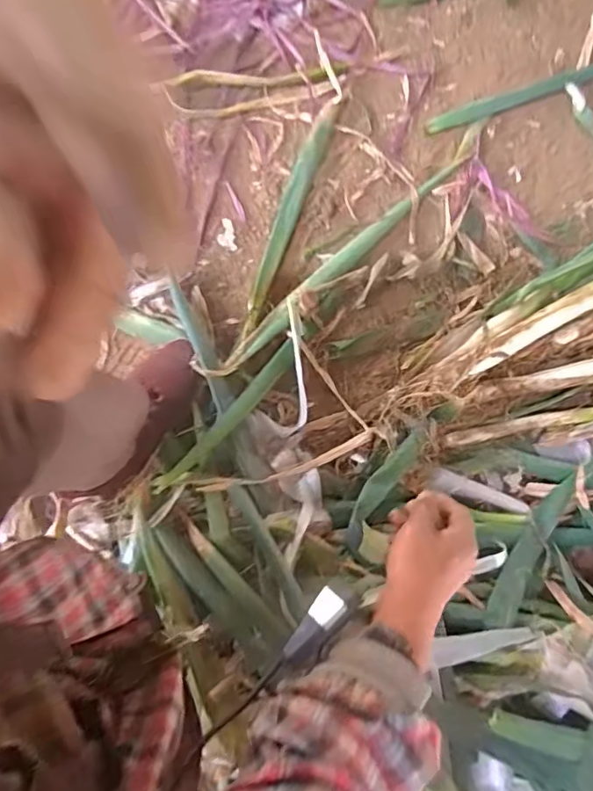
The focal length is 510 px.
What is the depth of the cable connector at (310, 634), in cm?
37.4
